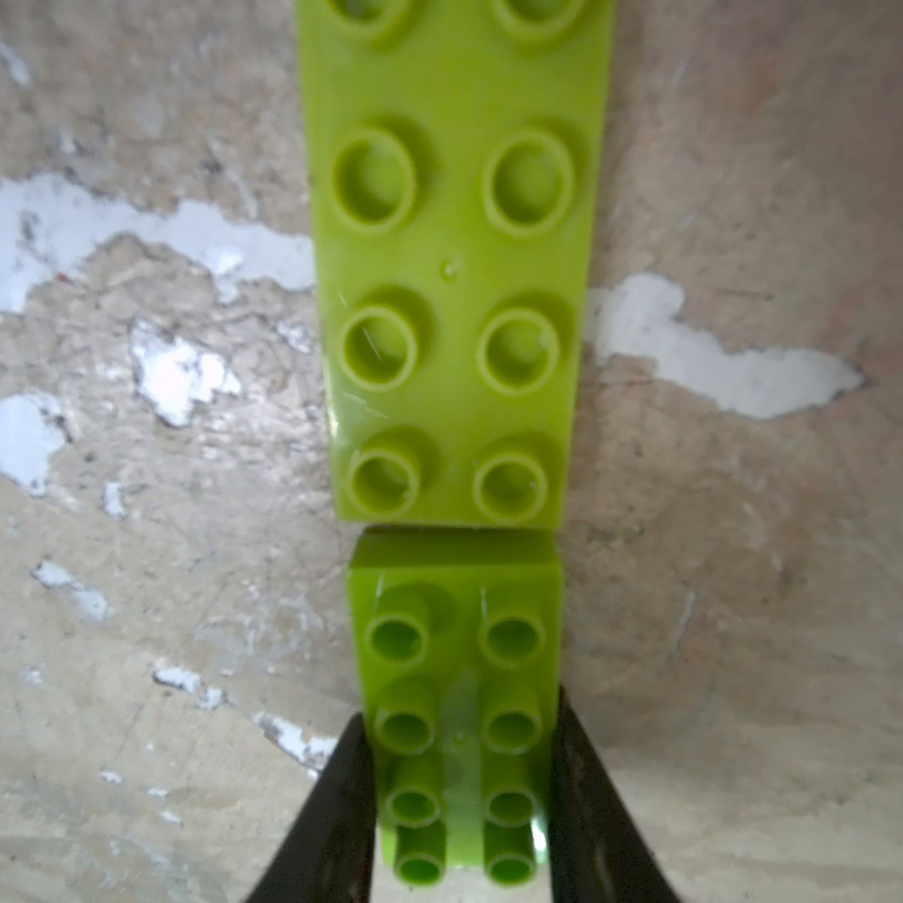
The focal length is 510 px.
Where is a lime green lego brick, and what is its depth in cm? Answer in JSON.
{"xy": [454, 95], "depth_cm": 5.2}
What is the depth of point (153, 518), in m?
0.084
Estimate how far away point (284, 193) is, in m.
0.065
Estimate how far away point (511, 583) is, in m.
0.072
